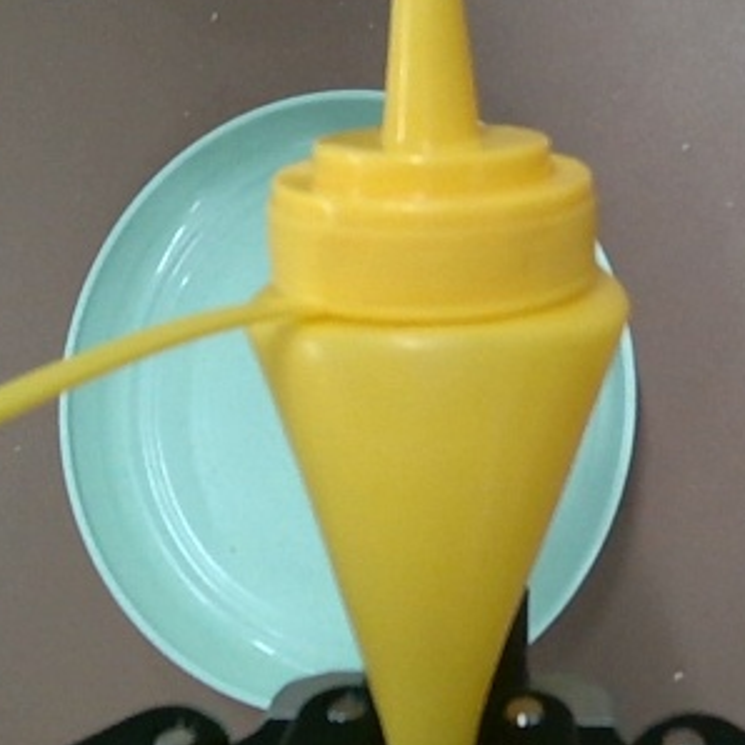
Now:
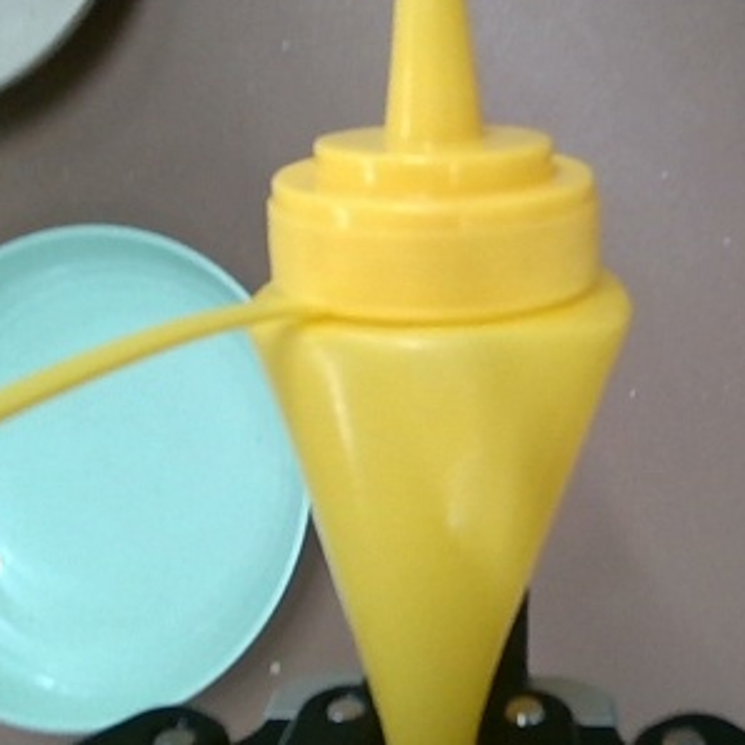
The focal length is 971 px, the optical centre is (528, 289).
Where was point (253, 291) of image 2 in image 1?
hidden
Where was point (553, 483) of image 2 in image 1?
moved
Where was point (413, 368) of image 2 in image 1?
moved
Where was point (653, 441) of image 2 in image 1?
out of view
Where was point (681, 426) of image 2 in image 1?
out of view
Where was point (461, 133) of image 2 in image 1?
moved
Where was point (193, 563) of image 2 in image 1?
hidden
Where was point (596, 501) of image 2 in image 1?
out of view
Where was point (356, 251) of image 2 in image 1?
moved
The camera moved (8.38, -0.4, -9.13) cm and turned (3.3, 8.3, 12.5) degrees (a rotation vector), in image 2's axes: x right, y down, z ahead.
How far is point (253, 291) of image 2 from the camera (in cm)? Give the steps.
Match in image 1: hidden, so can't triangulate
Depth by eye ~ 41.3 cm
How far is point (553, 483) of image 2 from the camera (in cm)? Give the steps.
Match in image 1: it moved, so can't triangulate
Depth by eye ~ 12.0 cm
